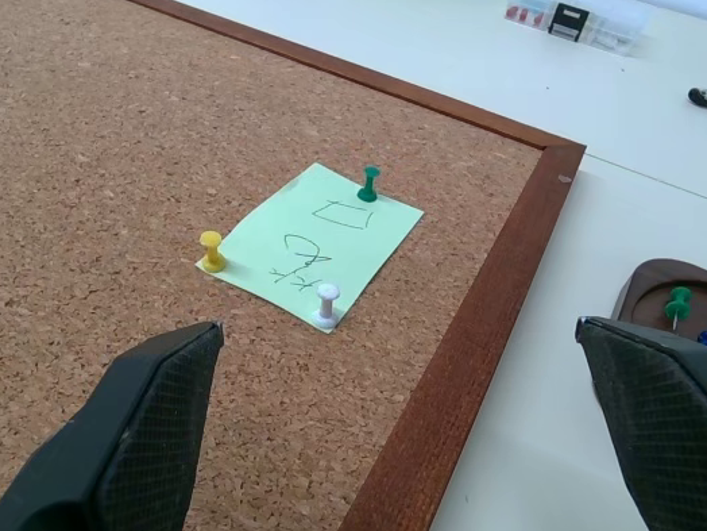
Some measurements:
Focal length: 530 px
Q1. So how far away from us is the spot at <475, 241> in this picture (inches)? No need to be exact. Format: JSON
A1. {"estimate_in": 8}

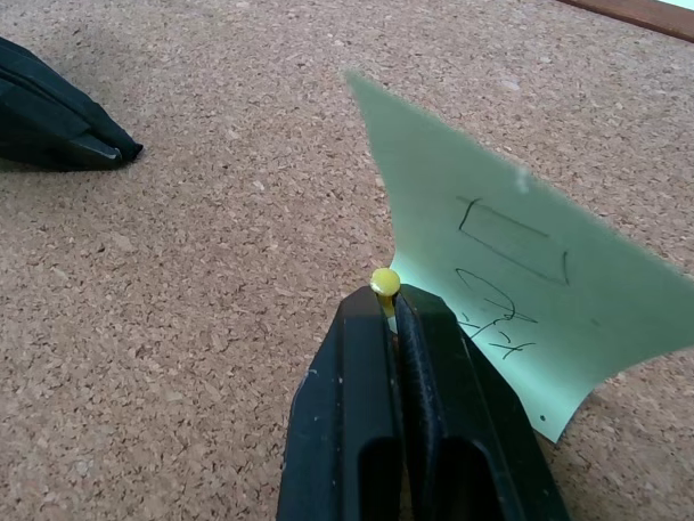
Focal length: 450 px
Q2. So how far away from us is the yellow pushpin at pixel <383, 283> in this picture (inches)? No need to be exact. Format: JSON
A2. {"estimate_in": 4}

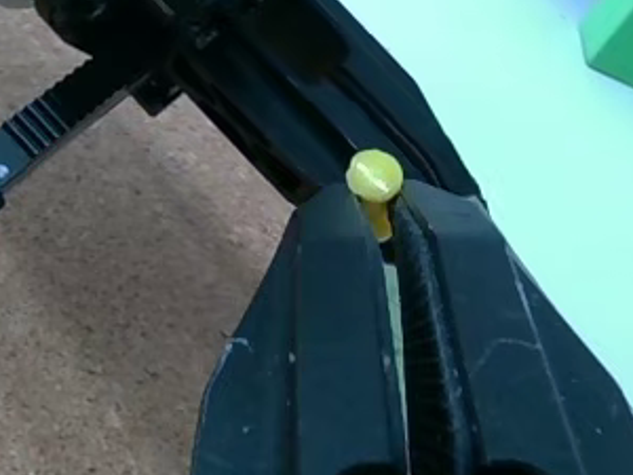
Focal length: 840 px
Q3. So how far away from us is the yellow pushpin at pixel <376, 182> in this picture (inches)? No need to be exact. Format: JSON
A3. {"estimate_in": 4}

